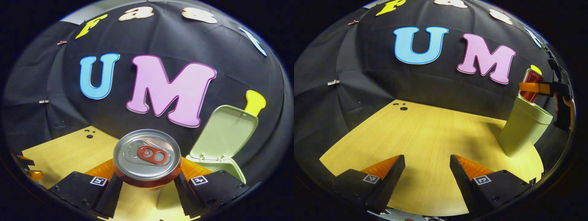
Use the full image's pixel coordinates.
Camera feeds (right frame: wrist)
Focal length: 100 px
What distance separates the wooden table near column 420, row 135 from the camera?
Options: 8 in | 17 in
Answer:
17 in
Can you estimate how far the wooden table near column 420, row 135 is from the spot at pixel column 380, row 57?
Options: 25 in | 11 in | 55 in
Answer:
25 in
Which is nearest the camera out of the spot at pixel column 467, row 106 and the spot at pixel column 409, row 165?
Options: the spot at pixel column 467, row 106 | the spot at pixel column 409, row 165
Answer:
the spot at pixel column 409, row 165
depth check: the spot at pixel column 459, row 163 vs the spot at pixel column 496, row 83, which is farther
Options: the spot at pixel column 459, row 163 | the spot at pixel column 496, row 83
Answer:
the spot at pixel column 496, row 83
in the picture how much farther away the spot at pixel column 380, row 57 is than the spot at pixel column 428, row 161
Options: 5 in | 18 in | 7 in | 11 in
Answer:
7 in
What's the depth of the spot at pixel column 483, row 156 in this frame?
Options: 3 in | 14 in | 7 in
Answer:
14 in
